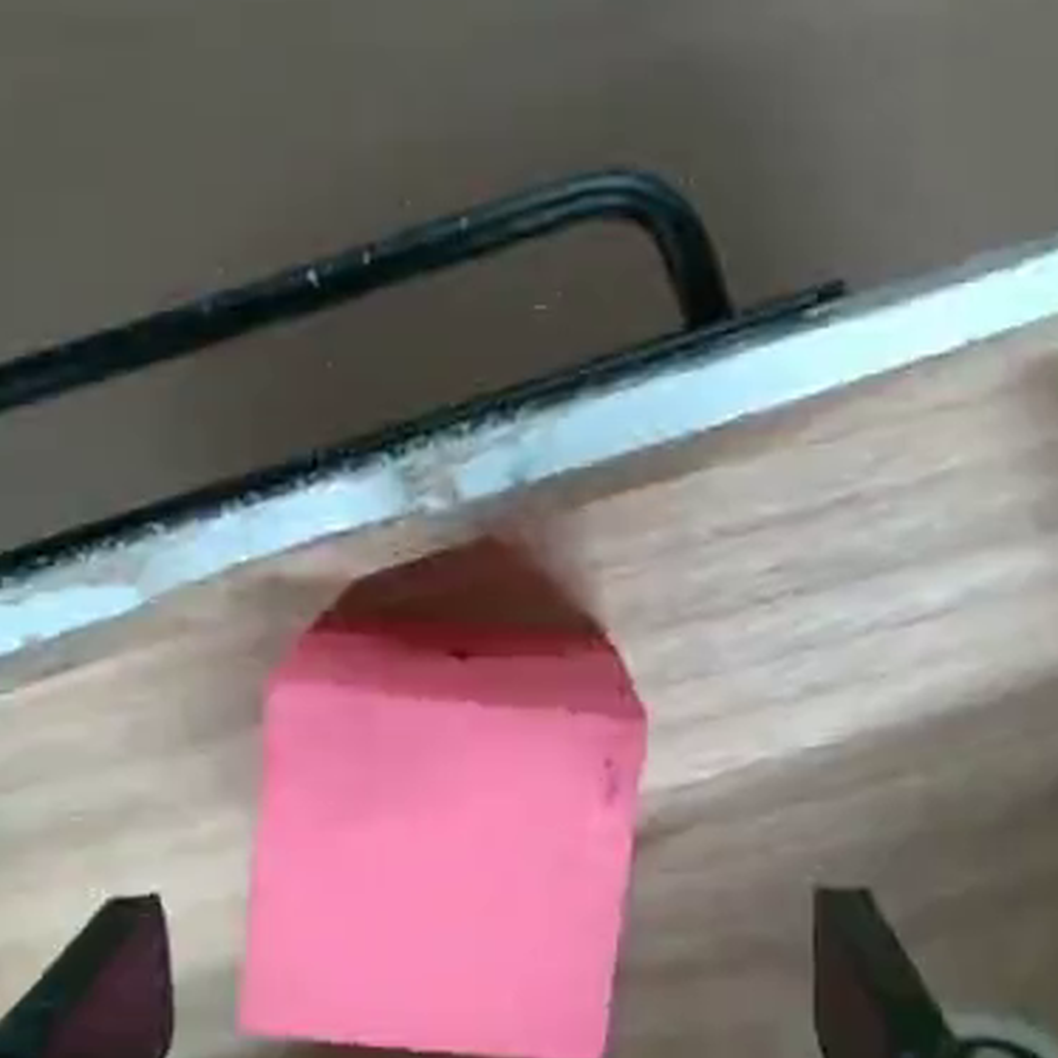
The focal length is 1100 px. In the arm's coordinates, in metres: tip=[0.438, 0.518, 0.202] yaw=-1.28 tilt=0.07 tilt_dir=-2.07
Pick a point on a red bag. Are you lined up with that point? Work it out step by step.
Red bag: at (445, 793)
Going straight down, the gripper lands at: (501, 843)
Error right in the picture: about -0.008 m
Error up in the picture: about 0.009 m
Picture right, in the arm's axes = (cos(yaw), sin(yaw)) = (cos(-1.28), sin(-1.28)) = (0.287, -0.958)
Picture up, in the arm's axes = (-sin(yaw), cos(yaw)) = (0.958, 0.287)
Move = error right * picture right + error up * picture up = -0.008 * (0.287, -0.958) + 0.009 * (0.958, 0.287) = (0.006, 0.010) m
Target = tip + move = (0.438, 0.518) + (0.006, 0.010) = (0.444, 0.528) m
Length of the move = sqrt(0.006^2 + 0.010^2) = 0.012 m
Lined up (within 0.02 m)? 0.012 < 0.02, so yes
